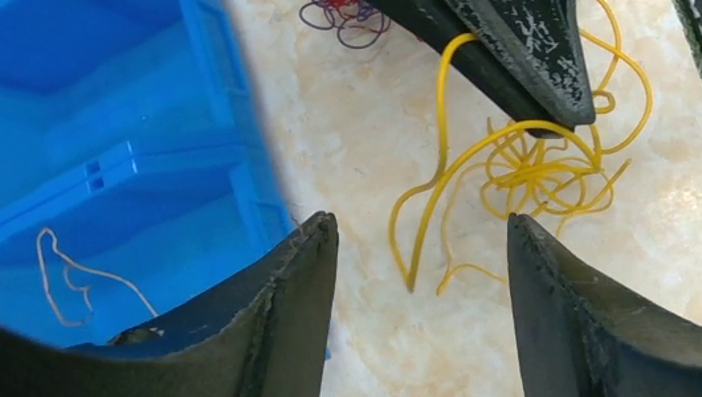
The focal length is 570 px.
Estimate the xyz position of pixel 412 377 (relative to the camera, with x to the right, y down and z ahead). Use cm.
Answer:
(4.3, 12.1, 39.2)

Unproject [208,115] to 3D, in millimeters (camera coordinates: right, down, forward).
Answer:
(-112, -66, 467)

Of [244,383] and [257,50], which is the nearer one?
[244,383]

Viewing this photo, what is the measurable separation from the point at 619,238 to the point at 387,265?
0.506 ft

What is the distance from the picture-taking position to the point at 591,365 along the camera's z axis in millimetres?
73

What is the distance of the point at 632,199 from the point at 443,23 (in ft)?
0.832

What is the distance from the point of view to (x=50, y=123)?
540 millimetres

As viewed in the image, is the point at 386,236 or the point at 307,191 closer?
the point at 386,236

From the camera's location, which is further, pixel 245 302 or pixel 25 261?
pixel 25 261

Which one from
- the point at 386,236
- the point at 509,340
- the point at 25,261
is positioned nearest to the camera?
the point at 509,340

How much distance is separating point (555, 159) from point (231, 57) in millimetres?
241

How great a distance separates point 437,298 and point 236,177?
0.155m

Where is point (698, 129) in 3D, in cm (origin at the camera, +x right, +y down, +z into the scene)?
(20.6, -4.1, 31.5)

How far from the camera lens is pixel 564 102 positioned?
5.14 inches

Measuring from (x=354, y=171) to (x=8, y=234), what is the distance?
226 millimetres

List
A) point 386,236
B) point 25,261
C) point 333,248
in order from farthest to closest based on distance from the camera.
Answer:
point 25,261, point 386,236, point 333,248

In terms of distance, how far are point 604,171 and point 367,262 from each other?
0.563 ft

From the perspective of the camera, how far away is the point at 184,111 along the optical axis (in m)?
0.478

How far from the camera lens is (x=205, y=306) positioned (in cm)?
9.4

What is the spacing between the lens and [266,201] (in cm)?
39.2

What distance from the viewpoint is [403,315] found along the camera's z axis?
1.298 feet

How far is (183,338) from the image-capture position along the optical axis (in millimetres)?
79

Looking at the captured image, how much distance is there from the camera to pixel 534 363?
112 mm
